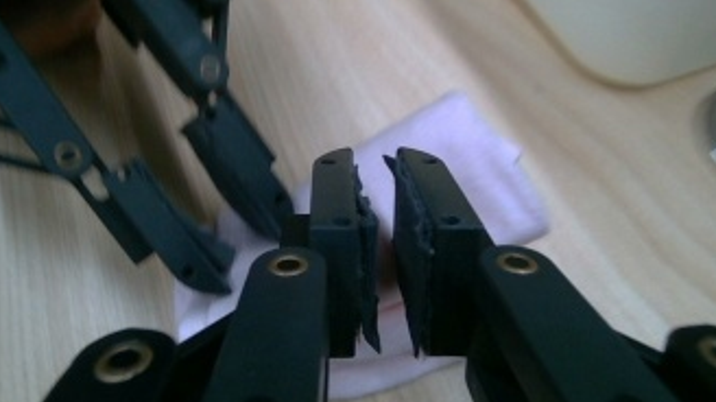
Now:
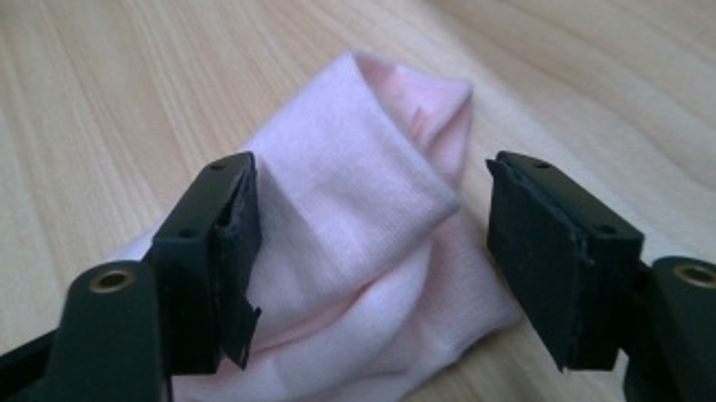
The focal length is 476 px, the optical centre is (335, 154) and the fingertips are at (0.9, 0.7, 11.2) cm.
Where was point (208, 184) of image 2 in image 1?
[331, 178]
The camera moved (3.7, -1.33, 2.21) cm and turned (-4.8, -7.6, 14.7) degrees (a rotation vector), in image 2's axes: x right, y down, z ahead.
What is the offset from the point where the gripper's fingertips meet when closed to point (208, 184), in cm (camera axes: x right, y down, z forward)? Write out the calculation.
In image 1: (331, 178)
Lens distortion: small
With the camera's turn undone = (331, 178) rotated by (4.8, 7.6, -14.7) degrees = (395, 131)
Shift in x = 395 - 208 = 187 px
Pixels from centre = 395 - 335 = 60 px
Depth = (focal length · move right - pixels from centre · move ahead) / shift = (476 · 3.7 - 60 · 2.21) / 187 = (1761.2 - 132.6) / 187 = 1628.6 / 187 = 8.7 cm
Right of the camera = (x - centre x) · depth / focal length = (208 - 335) · 8.7 / 476 = -2.3 cm
Down from the camera = (y - centre y) · depth / focal length = (184 - 154) · 8.7 / 476 = 0.5 cm
From the fingertips = (right, down, depth) - fingertips = (-2.3, 0.5, 8.7) - (0.9, 0.7, 11.2) = (-3.2, -0.2, -2.5) cm
Between the fingers? maybe
